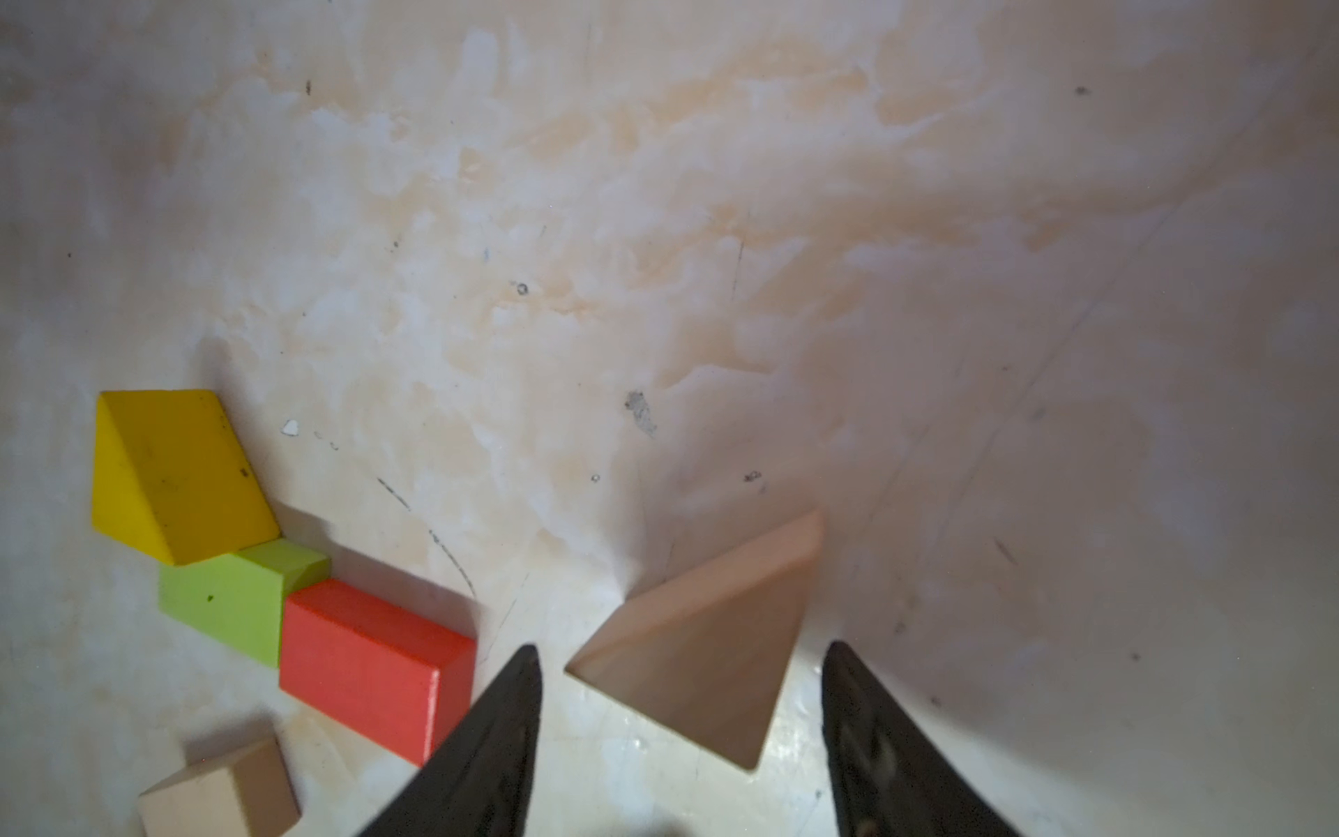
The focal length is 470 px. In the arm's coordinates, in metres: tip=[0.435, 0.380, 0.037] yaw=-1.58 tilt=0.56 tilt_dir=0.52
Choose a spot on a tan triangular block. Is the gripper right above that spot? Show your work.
Tan triangular block: at (708, 653)
Going straight down, the gripper lands at: (674, 680)
Error right in the image: about 0.010 m
Error up in the image: about 0.011 m
Image right, in the arm's axes = (cos(yaw), sin(yaw)) = (cos(-1.58), sin(-1.58)) = (-0.009, -1.000)
Image up, in the arm's axes = (-sin(yaw), cos(yaw)) = (1.000, -0.009)
Move = error right * image right + error up * image up = 0.010 * (-0.009, -1.000) + 0.011 * (1.000, -0.009) = (0.011, -0.010) m
New position = tip + move = (0.435, 0.380) + (0.011, -0.010) = (0.446, 0.370) m
Length of the move = sqrt(0.011^2 + (-0.010)^2) = 0.015 m
Lined up (within 0.02 m)? 0.015 < 0.02, so yes
